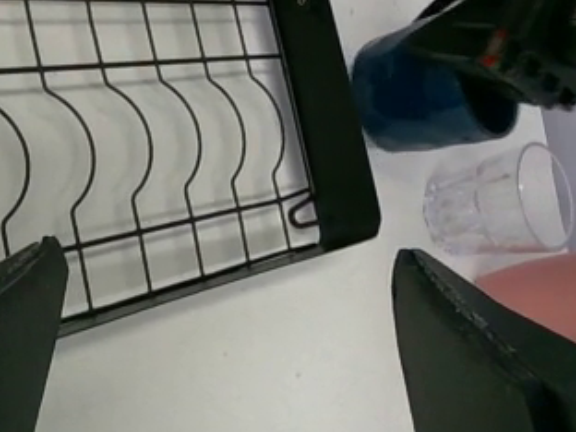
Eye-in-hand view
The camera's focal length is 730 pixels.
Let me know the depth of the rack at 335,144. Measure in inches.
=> 17.9
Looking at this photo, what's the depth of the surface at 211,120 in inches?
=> 17.4
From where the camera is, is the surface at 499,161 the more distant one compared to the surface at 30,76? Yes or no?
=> Yes.
